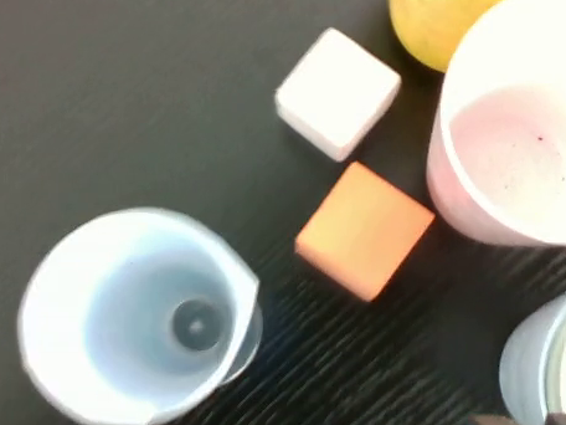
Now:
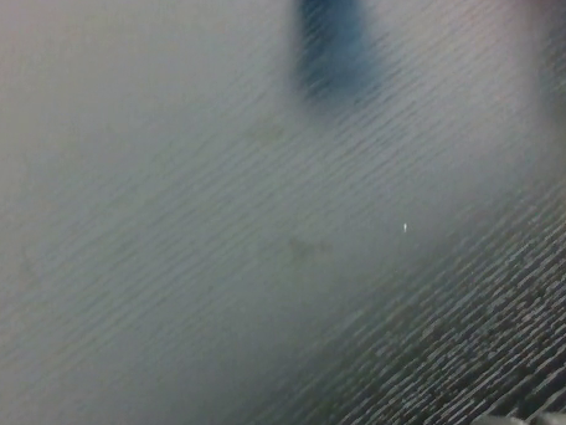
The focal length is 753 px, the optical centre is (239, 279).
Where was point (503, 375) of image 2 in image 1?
out of view
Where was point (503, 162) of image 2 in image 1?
out of view
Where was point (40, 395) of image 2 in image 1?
out of view
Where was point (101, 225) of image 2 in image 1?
out of view
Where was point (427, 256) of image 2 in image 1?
out of view
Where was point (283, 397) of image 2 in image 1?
out of view
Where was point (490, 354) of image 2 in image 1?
out of view
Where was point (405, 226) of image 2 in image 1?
out of view
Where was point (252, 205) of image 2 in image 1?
out of view
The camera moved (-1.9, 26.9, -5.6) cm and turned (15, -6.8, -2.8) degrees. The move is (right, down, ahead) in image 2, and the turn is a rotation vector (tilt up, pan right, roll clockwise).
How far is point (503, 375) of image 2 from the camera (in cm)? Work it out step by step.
In image 1: out of view, so can't triangulate
Depth ≈ 26.7 cm
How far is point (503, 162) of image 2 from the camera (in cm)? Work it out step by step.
In image 1: out of view, so can't triangulate
Depth ≈ 30.4 cm
